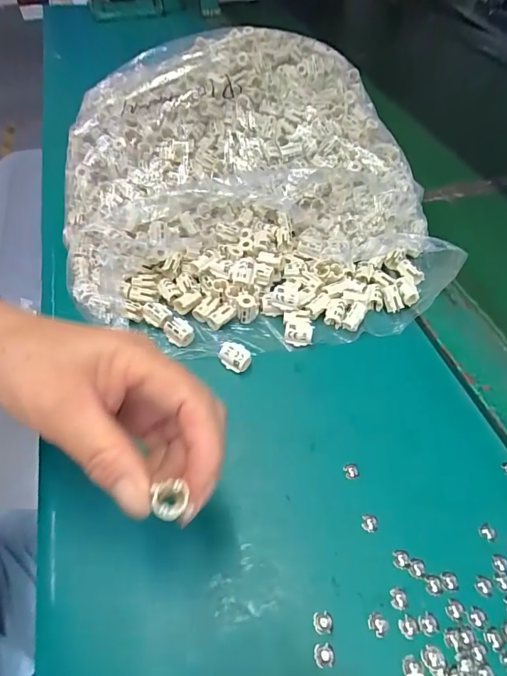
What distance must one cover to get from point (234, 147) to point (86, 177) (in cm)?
14.7

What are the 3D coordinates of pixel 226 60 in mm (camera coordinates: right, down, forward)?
(-29, -306, 459)

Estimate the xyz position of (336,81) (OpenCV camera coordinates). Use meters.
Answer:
(0.095, -0.294, 0.478)

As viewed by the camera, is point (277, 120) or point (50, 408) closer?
point (50, 408)

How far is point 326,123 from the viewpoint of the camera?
1.382ft

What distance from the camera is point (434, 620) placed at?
0.224 meters

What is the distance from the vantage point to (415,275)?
0.367m

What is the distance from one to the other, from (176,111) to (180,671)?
444 millimetres

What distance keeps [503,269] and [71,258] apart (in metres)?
0.454

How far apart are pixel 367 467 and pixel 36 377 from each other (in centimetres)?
20.6

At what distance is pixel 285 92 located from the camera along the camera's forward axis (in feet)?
1.446

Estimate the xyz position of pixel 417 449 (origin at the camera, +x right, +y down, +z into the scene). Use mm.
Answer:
(112, 76, 284)

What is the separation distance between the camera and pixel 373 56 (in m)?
0.763

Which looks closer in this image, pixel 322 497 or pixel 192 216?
pixel 322 497

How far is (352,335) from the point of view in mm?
343

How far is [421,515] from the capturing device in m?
0.259

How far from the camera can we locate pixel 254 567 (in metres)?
0.238

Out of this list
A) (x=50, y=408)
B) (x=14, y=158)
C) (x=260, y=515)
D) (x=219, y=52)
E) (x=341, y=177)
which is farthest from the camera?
(x=14, y=158)

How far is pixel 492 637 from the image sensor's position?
220 mm

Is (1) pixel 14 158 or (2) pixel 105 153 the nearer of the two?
(2) pixel 105 153

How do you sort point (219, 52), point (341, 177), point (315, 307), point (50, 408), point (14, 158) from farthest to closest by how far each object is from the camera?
point (14, 158) > point (219, 52) > point (341, 177) > point (315, 307) > point (50, 408)

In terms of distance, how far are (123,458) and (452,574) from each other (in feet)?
0.650

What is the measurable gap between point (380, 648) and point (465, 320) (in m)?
0.248
